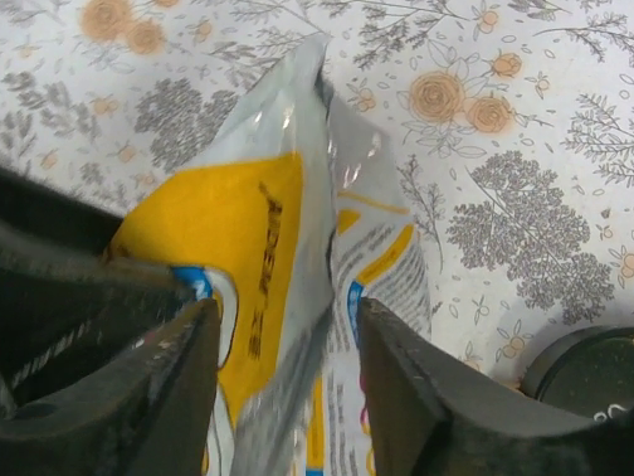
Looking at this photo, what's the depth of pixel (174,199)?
7.9 inches.
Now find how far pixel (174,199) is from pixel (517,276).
10.9 inches.
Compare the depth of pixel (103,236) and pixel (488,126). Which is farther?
Pixel (488,126).
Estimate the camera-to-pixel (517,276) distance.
15.4 inches.
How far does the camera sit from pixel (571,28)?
15.9 inches.
